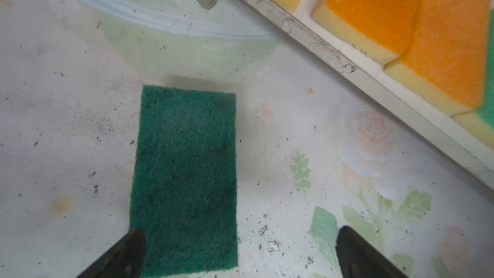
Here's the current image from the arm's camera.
For a vector drawn from the yellow foam sponge at (439, 68) to the dark green cleaning sponge at (184, 180) in image coordinates, does its horizontal component point left or right? -> left
To bring the dark green cleaning sponge at (184, 180) into the middle of the view after focusing on the yellow foam sponge at (439, 68), should I tell the operator to pan left or right? -> left
